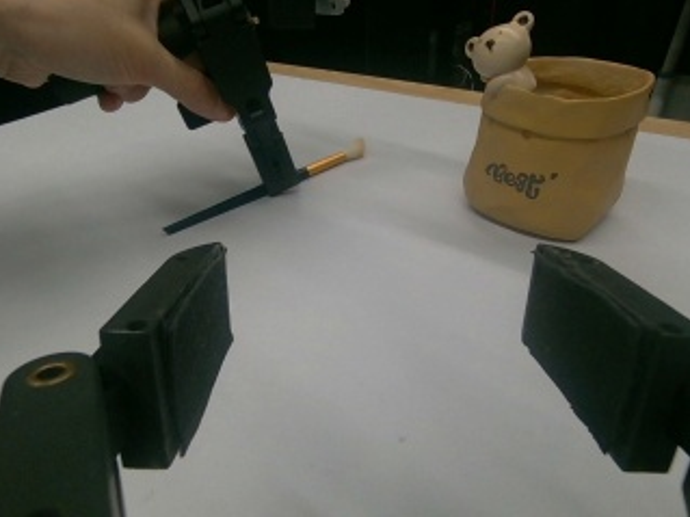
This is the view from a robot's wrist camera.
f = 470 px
estimated width of the tan pot at (x=546, y=169)	7 cm.
depth of the tan pot at (x=546, y=169)	23 cm.
